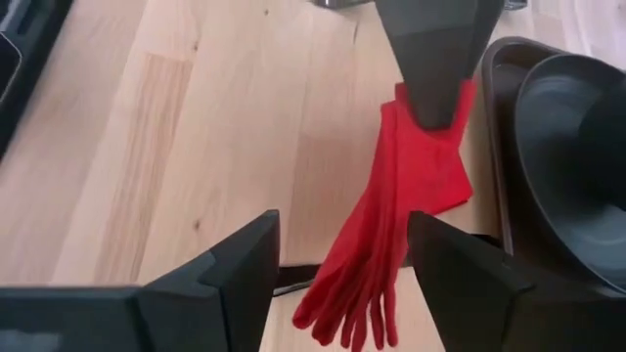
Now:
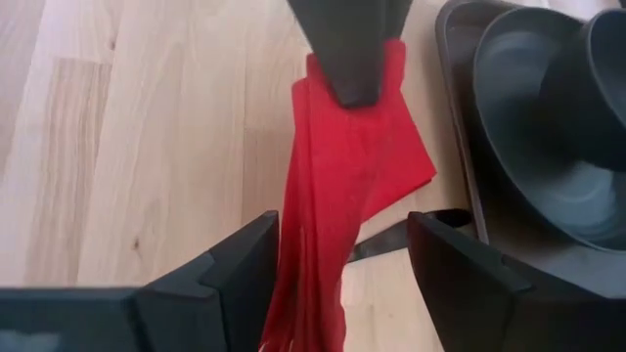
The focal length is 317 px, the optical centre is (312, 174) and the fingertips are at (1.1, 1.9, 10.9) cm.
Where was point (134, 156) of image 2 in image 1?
[203, 147]
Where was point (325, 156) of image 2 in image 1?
[406, 168]
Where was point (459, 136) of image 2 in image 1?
[495, 164]
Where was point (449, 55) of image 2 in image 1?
[493, 89]
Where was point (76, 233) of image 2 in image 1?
[149, 208]
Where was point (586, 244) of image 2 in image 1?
[609, 284]
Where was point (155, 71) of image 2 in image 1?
[228, 73]
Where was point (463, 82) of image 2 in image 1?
[503, 116]
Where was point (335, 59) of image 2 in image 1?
[423, 89]
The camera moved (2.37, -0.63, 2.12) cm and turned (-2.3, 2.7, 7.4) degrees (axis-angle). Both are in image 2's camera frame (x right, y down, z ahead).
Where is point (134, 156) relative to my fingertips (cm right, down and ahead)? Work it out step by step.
Same point in image 1: (203, 147)
Lens distortion: small
Without the rotation = (203, 147) rotated by (2.3, -2.7, -7.4) degrees = (182, 149)
Disparity in x = 182 − 134 = 48 px
Pixels from centre = 182 − 312 = -130 px
Depth = (focal length × move right − pixels from centre × move ahead) / disparity = (317 × 2.37 − (-130) × 2.12) / 48 = (751.29 − (-275.6)) / 48 = 1026.89 / 48 = 21.4 cm
Right of the camera = (x − centre x) × depth / focal length = (134 − 312) × 21.4 / 317 = -12.0 cm
Down from the camera = (y − centre y) × depth / focal length = (156 − 174) × 21.4 / 317 = -1.2 cm
Offset = (right, down, depth) − fingertips = (-12.0, -1.2, 21.4) − (1.1, 1.9, 10.9) = (-13.1, -3.1, 10.5) cm
If I closed now, would that point be between the fingertips? no
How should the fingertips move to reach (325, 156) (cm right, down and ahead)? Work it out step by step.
Same point in image 1: (406, 168)
Lens distortion: small
Without the rotation = (406, 168) rotated by (2.3, -2.7, -7.4) degrees = (388, 144)
Disparity in x = 388 − 325 = 63 px
Pixels from centre = 388 − 312 = 76 px
Depth = (focal length × move right − pixels from centre × move ahead) / disparity = (317 × 2.37 − 76 × 2.12) / 63 = (751.29 − 161.12) / 63 = 590.17 / 63 = 9.4 cm
Right of the camera = (x − centre x) × depth / focal length = (325 − 312) × 9.4 / 317 = 0.4 cm
Down from the camera = (y − centre y) × depth / focal length = (156 − 174) × 9.4 / 317 = -0.5 cm
Offset = (right, down, depth) − fingertips = (0.4, -0.5, 9.4) − (1.1, 1.9, 10.9) = (-0.7, -2.4, -1.5) cm
If I closed now, would that point be between the fingertips? no
